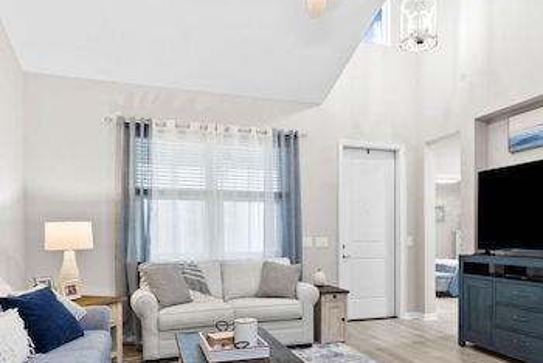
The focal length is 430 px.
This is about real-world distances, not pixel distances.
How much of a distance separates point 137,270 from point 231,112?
6.68 ft

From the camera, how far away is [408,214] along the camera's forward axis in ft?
18.3

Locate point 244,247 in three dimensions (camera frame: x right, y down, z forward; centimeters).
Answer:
(-30, 77, 485)

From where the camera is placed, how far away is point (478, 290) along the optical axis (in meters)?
3.92

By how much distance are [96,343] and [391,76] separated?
4.74 metres

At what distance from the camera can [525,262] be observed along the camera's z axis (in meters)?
3.46

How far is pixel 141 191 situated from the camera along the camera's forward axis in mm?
4600

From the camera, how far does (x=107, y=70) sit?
465cm

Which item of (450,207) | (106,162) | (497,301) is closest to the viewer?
(497,301)

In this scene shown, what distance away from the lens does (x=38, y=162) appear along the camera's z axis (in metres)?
4.50

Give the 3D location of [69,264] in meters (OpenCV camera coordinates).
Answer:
(-1.81, 0.77, 3.93)

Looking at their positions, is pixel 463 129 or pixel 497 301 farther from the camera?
pixel 463 129

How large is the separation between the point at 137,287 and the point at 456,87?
422 cm

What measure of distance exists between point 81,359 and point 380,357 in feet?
8.47

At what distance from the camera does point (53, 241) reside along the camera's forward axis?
388cm

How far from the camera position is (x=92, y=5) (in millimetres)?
3968

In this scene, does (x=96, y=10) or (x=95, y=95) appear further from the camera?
(x=95, y=95)

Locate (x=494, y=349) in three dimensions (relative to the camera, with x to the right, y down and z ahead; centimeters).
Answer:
(204, 154, 366)

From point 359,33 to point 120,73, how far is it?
244cm

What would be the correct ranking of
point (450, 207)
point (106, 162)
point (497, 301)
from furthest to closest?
point (450, 207) → point (106, 162) → point (497, 301)

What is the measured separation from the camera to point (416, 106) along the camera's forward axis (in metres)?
5.79

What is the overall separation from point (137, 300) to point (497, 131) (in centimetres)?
395
